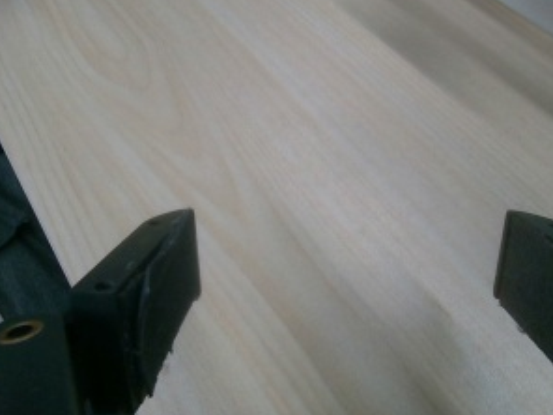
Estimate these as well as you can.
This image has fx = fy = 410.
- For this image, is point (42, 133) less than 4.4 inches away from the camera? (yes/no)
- No
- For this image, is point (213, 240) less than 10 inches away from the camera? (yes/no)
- Yes
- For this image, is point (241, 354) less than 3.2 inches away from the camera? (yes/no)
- No
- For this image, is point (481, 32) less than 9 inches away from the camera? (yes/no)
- Yes
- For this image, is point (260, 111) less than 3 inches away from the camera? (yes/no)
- No
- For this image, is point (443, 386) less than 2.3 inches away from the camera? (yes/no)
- No
